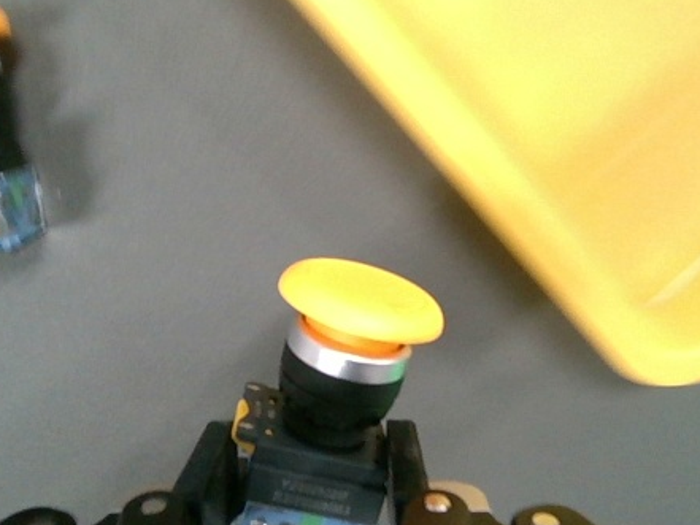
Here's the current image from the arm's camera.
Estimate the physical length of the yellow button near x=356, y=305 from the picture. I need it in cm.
3.9
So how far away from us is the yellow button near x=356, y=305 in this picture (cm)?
13.1
